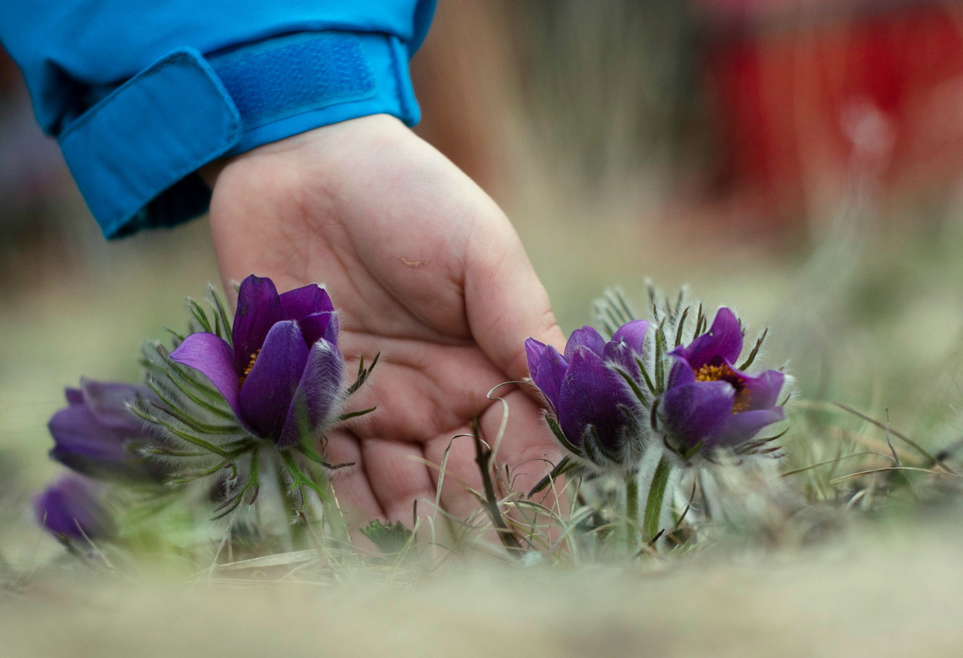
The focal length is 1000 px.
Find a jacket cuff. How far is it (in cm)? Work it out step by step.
Location: (223, 118)
Edge pixels: (75, 175), (404, 45)
Size in pixels = sqrt((404 - 75)^2 + (175 - 45)^2) = 354 px
Actual size: about 10.0 cm
Depth = focal length * actual size / size in pixels = 1000 * 10.0 / 354 = 28.2 cm
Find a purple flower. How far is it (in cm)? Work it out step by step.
Location: (274, 359)
Edge pixels: (243, 281), (300, 440)
Size in pixels = sqrt((300 - 243)^2 + (440 - 281)^2) = 169 px
Actual size: about 3.2 cm
Depth = focal length * actual size / size in pixels = 1000 * 3.2 / 169 = 18.9 cm
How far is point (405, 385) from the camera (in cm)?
27.1
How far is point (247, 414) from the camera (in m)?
0.189
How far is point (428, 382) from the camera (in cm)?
26.9
